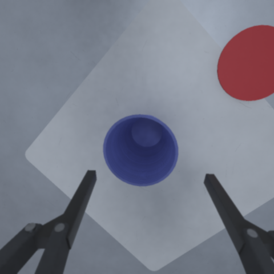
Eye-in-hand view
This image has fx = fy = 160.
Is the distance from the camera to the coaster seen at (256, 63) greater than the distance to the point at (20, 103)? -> No.
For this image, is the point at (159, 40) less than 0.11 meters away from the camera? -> No.
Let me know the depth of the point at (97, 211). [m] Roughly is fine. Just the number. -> 0.33
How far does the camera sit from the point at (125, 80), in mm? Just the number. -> 258
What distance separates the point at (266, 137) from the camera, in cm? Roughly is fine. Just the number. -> 25
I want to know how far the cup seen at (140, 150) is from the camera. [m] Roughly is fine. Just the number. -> 0.26
